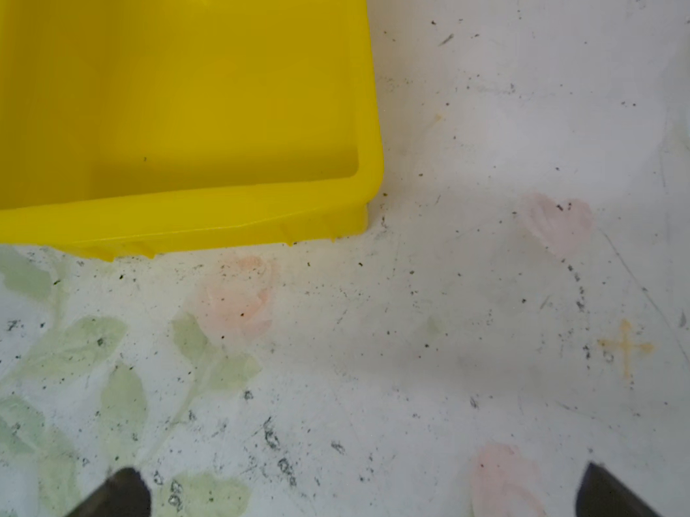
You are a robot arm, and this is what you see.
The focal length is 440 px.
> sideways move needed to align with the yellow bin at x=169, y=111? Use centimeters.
11.2 cm to the left.
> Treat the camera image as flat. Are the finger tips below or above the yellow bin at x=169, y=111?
Below.
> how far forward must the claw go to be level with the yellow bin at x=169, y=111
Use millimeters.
Approx. 207 mm.
